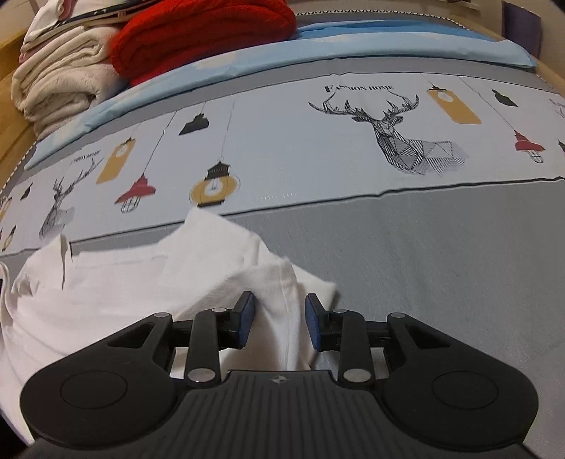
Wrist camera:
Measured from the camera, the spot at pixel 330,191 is 10.6 inches away.
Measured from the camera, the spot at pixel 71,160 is 19.9 inches away.
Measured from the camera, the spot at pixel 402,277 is 8.0 inches away.
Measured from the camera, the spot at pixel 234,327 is 3.7 inches away.
